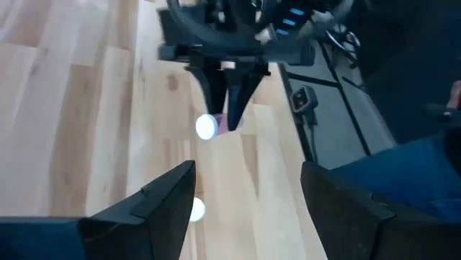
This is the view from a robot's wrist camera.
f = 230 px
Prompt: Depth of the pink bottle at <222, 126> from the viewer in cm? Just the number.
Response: 28.0

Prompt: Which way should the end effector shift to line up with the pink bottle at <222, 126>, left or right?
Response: left

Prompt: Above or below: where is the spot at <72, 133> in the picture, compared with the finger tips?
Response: above

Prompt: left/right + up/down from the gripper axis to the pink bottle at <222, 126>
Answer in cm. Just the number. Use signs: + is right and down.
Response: [-2.2, 3.3]

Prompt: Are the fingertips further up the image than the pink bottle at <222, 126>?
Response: no

